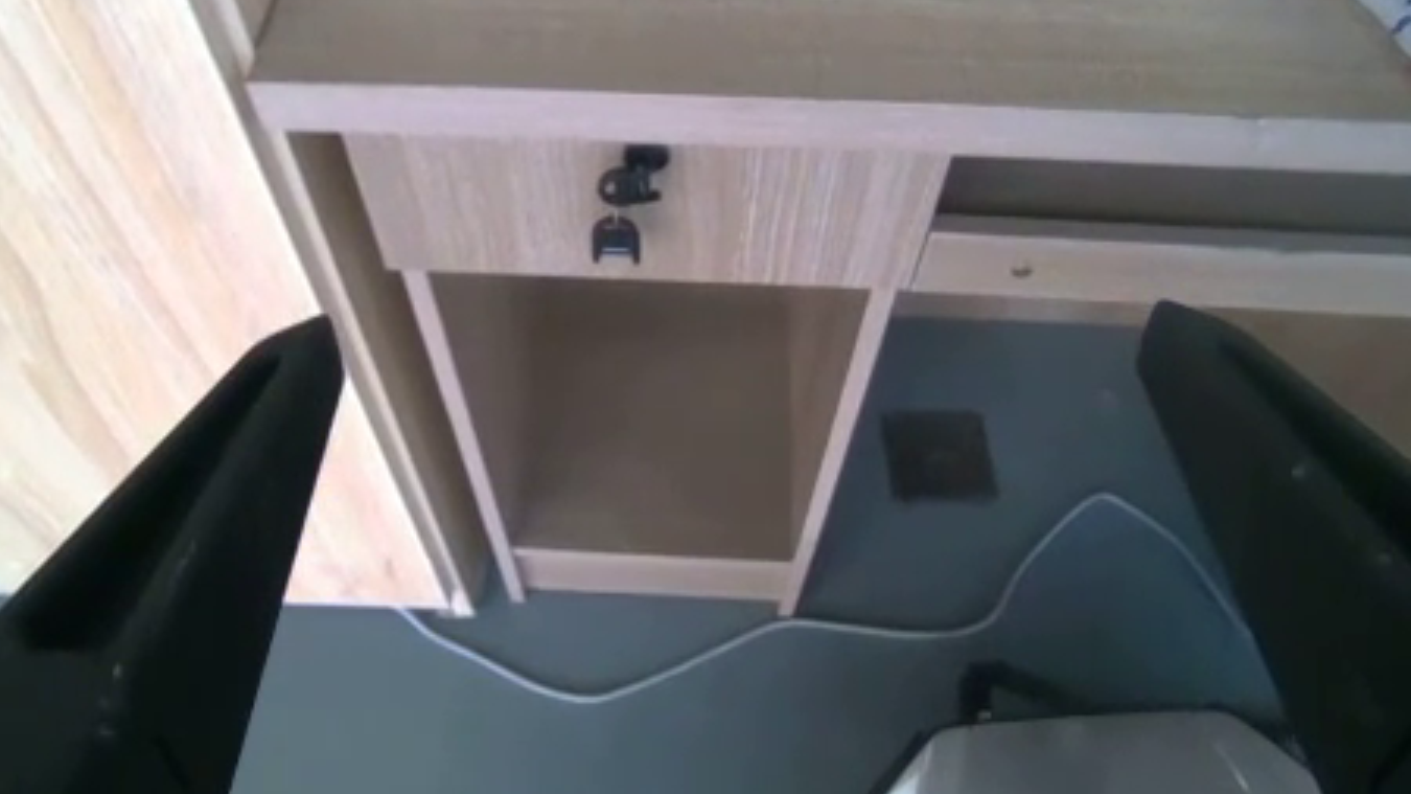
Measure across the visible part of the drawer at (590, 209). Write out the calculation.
Real size: about 26.9 cm
Opposite edges: (369, 202), (930, 222)
Size in the image = sqrt((930 - 369)^2 + (222 - 202)^2) = 561 px
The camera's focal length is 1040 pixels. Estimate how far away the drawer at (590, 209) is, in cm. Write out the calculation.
Distance = focal length * real size / size in the image = 1040 * 26.9 / 561 = 49.9 cm
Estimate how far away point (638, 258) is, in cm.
48.5
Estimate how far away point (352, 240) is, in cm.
54.6
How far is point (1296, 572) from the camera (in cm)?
10.0
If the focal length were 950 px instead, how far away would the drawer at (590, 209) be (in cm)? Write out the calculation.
Distance = focal length * real size / size in the image = 950 * 26.9 / 561 = 45.6 cm
